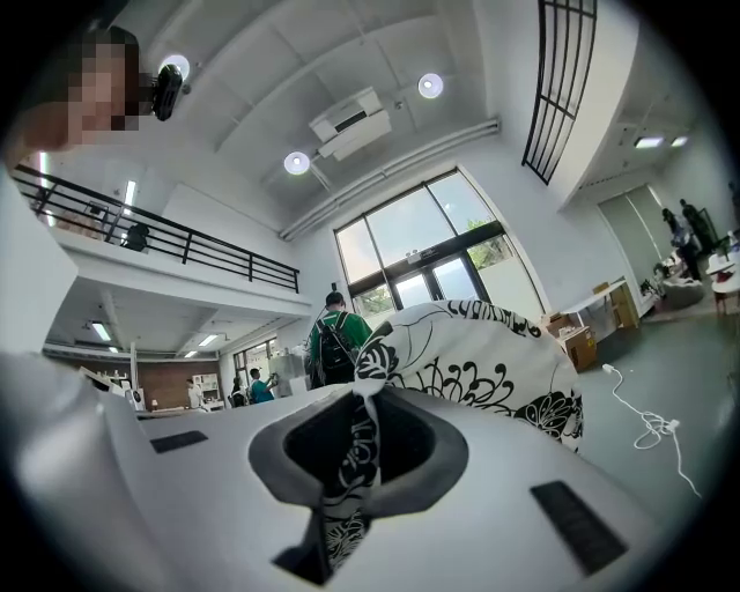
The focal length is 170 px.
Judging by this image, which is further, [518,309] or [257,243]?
[257,243]

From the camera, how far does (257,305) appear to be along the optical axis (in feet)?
9.464

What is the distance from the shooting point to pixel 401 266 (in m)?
3.487

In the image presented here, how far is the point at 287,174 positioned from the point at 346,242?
2426 mm

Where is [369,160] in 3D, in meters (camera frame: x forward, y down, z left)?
(3.881, -3.633, -0.075)

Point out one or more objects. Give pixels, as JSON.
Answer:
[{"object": "cushion", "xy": [486, 360]}]

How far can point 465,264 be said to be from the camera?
9.790 ft

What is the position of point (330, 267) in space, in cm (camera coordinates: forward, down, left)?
(394.6, -70.6, 84.4)

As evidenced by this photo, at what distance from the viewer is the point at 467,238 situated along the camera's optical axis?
2996 millimetres

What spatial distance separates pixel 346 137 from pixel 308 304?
12.230 ft

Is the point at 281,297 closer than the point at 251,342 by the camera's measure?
Yes

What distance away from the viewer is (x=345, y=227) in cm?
437.4

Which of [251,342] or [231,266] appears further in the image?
[251,342]

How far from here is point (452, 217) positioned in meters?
3.243

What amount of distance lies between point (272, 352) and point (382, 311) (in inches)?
140.42

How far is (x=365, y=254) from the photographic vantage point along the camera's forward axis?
3.974m

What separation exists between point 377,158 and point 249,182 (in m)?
3.419

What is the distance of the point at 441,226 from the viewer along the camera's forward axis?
3.328 meters
